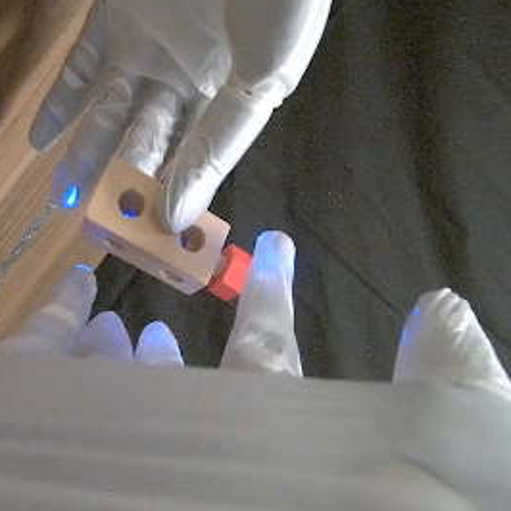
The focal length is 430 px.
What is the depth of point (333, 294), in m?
0.71
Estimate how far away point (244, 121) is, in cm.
18.7
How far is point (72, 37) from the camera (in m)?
0.29
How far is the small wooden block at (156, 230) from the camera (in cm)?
19.4
